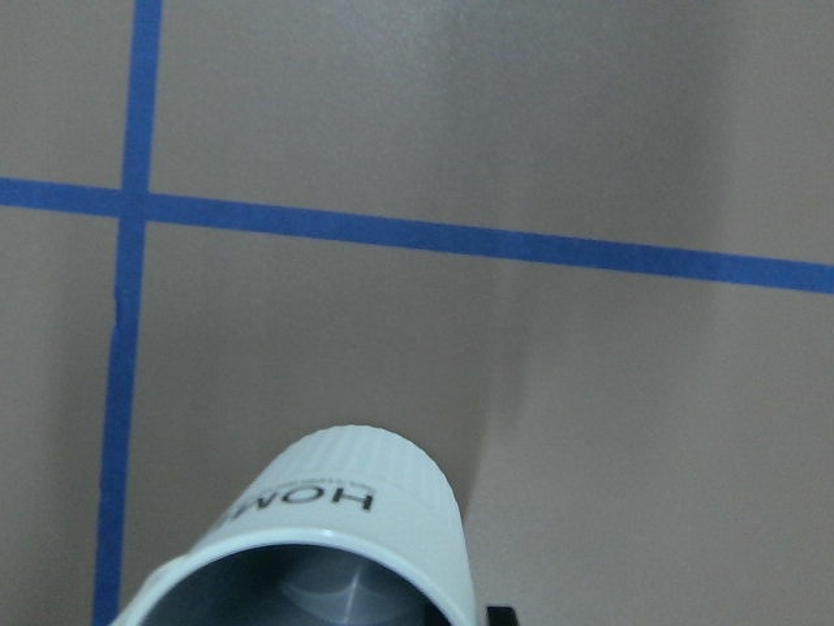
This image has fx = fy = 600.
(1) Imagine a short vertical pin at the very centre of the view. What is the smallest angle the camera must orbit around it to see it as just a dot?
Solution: About 4 deg.
